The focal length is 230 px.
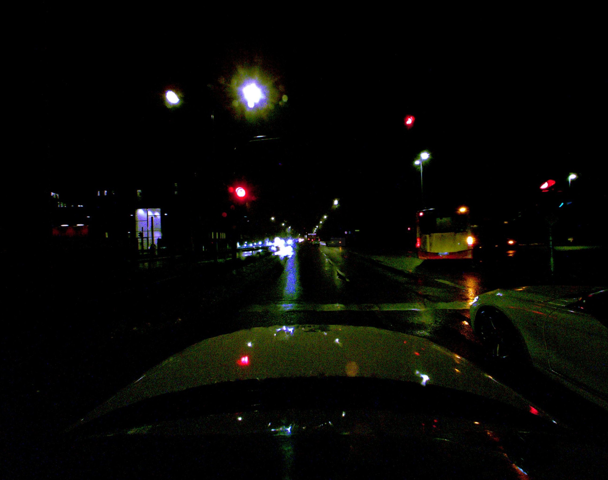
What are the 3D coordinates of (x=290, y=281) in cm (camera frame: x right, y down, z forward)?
(-67, 157, 848)

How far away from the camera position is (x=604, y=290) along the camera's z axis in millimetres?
1979

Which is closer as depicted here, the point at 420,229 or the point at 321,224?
the point at 420,229

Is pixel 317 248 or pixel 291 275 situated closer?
pixel 291 275

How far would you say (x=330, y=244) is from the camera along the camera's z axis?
45848 millimetres

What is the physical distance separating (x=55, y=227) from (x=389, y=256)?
17136 mm

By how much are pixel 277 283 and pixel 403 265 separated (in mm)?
7577

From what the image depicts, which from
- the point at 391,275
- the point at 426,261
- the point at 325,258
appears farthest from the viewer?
the point at 325,258

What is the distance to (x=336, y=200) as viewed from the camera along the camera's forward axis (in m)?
53.4

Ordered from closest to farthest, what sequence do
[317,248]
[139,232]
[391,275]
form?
[391,275], [139,232], [317,248]

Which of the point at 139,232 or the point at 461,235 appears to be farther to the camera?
the point at 139,232

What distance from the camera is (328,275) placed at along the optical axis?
9786 millimetres

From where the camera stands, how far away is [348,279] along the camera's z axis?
8.47 meters

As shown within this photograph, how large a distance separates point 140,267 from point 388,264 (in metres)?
12.5

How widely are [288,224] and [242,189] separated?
33577 millimetres

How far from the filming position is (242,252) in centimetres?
1745

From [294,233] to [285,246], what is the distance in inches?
324

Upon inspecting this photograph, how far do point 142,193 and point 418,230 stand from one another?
48.5 m

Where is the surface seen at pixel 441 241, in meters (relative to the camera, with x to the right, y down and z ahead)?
(6.84, 0.16, 11.68)

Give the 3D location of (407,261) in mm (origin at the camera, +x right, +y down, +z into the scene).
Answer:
(6079, 1414, 13996)

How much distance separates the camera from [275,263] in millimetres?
13409

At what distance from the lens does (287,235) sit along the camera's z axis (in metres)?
42.3

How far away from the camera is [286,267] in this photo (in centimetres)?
1260
